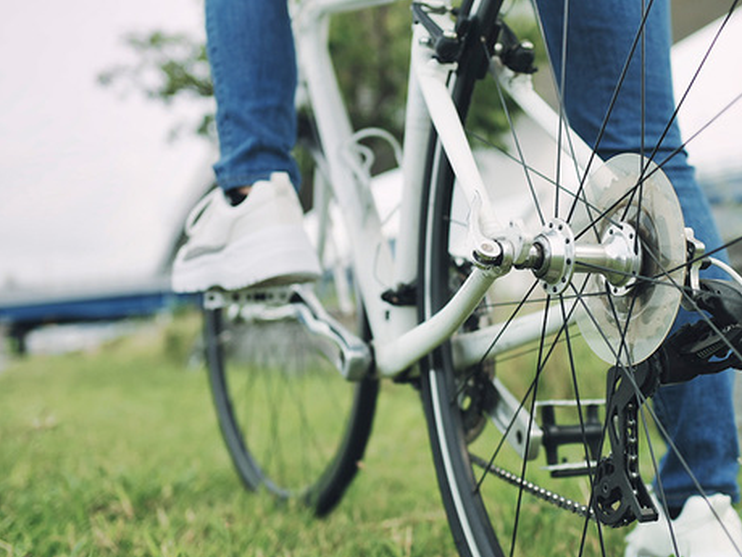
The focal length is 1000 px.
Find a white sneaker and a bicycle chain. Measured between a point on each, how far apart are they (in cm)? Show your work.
White sneaker: at (245, 241), depth ≈ 124.6 cm
Bicycle chain: at (533, 488), depth ≈ 99.4 cm
Gap in the image plane ≈ 42.8 cm
Depth gap = 124.6 - 99.4 = 25.2 cm
Total distance = √(gap in the image plane² + depth gap²) = √(42.8² + 25.2²) = 49.7 cm
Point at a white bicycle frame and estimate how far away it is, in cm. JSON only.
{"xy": [418, 133], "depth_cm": 115.3}
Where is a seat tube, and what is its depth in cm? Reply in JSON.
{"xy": [423, 68], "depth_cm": 110.4}
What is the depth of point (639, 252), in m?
0.873
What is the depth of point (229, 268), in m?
1.268
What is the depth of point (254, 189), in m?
1.252
